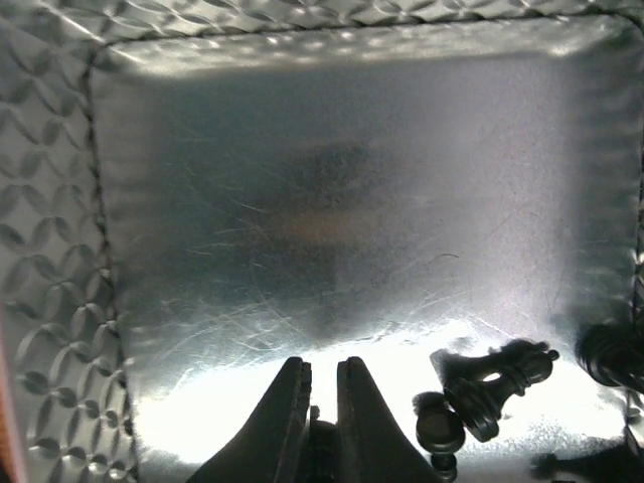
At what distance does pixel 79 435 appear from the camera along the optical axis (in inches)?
4.30

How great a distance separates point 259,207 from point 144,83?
5.2cm

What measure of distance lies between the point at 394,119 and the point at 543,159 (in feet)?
0.160

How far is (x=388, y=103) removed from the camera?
0.397ft

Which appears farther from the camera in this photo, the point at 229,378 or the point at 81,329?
the point at 229,378

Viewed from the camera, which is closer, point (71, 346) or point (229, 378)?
point (71, 346)

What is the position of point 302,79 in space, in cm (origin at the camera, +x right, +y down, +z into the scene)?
(-0.6, -4.9, 12.0)

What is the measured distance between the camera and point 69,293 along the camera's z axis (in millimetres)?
108

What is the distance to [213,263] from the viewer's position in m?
0.128

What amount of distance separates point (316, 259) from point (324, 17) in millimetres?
71

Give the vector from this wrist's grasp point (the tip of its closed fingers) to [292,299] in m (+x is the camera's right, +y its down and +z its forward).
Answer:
(-0.011, -0.013, 0.034)

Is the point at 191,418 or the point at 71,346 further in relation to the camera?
the point at 191,418

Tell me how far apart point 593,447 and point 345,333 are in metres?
0.096

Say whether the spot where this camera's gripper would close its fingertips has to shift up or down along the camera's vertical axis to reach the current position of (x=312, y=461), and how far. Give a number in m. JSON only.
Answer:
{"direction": "down", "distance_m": 0.017}

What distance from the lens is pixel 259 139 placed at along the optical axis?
0.403ft

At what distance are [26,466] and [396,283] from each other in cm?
10.7

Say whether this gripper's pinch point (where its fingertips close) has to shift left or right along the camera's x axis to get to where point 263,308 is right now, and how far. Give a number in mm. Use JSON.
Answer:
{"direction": "left", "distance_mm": 21}

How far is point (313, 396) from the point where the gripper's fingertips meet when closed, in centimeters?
4.4

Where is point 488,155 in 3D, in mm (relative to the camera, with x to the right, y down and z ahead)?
(52, -26, 123)

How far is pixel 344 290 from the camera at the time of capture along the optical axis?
129 millimetres

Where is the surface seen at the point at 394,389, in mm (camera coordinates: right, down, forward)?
(25, 51, 134)

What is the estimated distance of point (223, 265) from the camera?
12.8cm

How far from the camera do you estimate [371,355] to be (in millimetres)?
132

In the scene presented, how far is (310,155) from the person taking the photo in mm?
123

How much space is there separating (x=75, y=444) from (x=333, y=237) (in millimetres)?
94
